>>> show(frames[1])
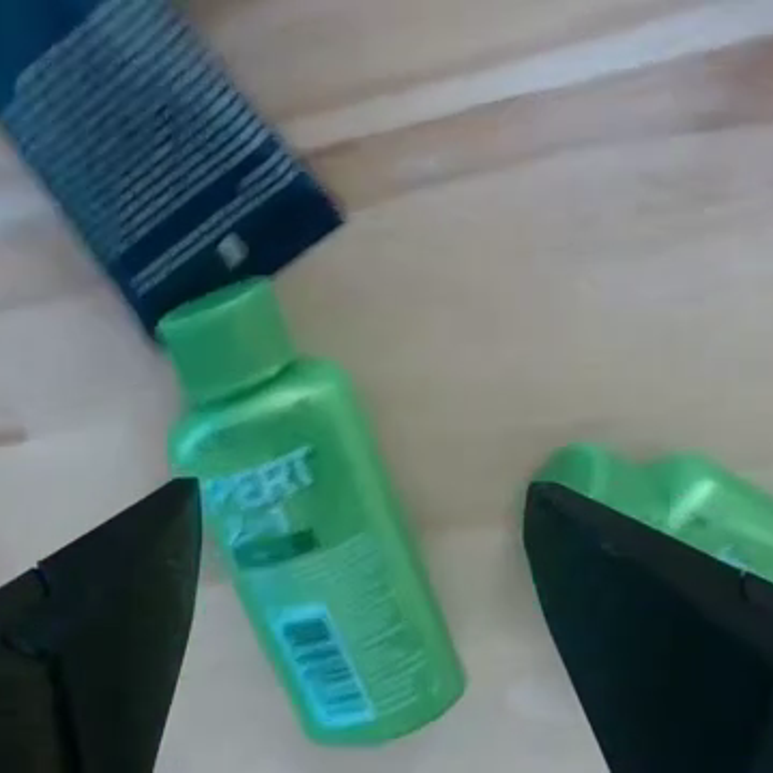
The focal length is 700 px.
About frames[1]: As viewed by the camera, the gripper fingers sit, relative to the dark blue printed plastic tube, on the right.
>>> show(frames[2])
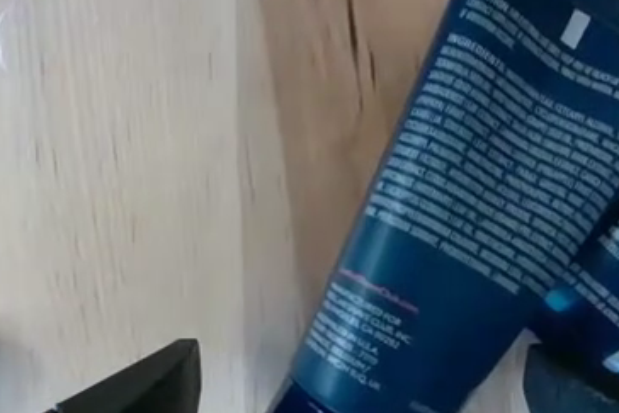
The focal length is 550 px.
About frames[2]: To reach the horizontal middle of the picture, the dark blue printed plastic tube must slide left.
